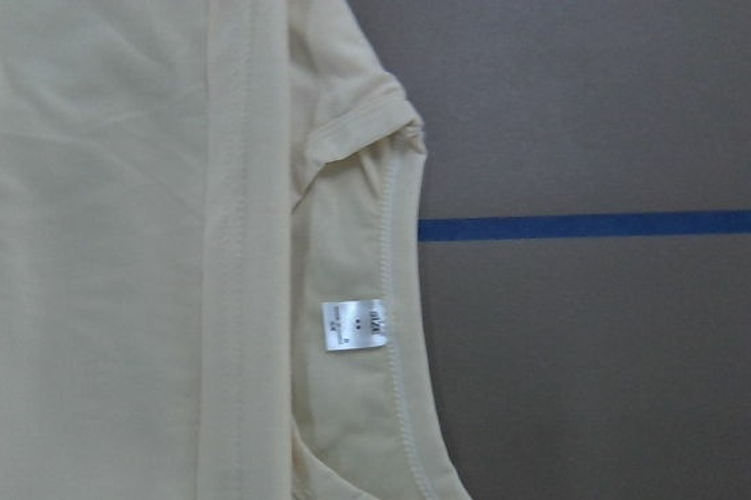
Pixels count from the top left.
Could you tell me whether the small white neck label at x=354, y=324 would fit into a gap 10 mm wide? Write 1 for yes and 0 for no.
0
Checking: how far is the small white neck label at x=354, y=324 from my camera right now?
264 mm
